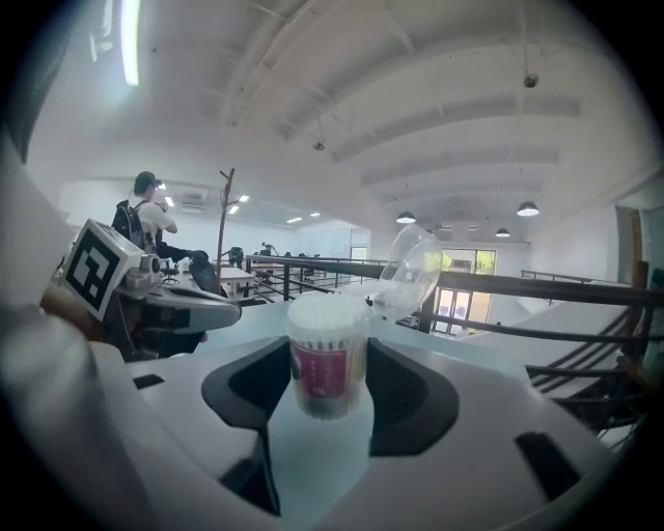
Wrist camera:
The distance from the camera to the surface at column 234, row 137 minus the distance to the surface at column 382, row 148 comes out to -0.96 meters.
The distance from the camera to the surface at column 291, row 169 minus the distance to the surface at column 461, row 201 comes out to -0.72 meters.
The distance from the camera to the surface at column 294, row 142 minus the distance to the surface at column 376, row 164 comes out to -0.81 meters.
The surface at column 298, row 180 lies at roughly 3.52 meters from the camera.
